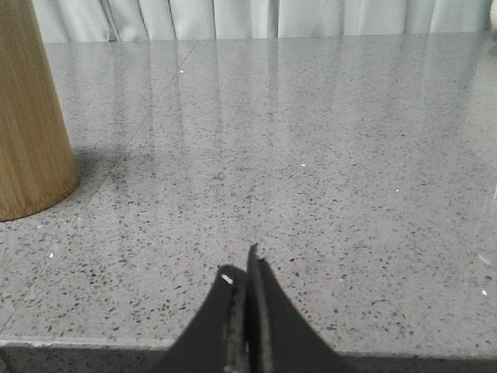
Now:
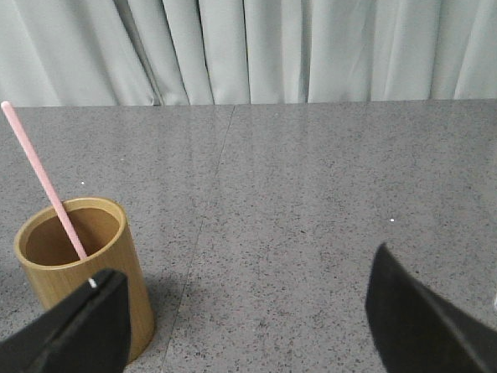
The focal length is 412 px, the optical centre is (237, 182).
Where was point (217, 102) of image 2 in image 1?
[179, 37]
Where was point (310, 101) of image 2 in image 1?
[280, 36]
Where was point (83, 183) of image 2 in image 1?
hidden
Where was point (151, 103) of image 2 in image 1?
[106, 39]
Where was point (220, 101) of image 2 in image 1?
[183, 35]
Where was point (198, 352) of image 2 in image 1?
[131, 201]
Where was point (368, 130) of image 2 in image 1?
[342, 52]
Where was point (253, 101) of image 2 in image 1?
[218, 36]
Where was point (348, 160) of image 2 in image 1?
[321, 69]
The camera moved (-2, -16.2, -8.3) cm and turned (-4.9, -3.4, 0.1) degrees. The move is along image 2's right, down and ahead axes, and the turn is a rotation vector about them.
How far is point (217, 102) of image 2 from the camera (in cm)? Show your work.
Match in image 1: (179, 37)
Lens distortion: small
With the camera's turn undone = (179, 37) rotated by (4.9, 3.4, -0.1) degrees = (202, -3)
Shift in y = -3 - 102 = -105 px
Pixels from centre = -3 - 182 = -185 px
Depth = (focal length × move down - pixels from centre × move ahead) / shift = (412 × (-16.2) - (-185) × (-8.3)) / (-105) = (-6674.4 - 1535.5) / (-105) = -8209.9 / (-105) = 78.2 cm
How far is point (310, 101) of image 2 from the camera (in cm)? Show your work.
Match in image 1: (280, 36)
Lens distortion: small
With the camera's turn undone = (280, 36) rotated by (4.9, 3.4, -0.1) degrees = (307, -7)
Shift in y = -7 - 101 = -108 px
Pixels from centre = -7 - 182 = -189 px
Depth = (focal length × move down - pixels from centre × move ahead) / shift = (412 × (-16.2) - (-189) × (-8.3)) / (-108) = (-6674.4 - 1568.7) / (-108) = -8243.1 / (-108) = 76.3 cm
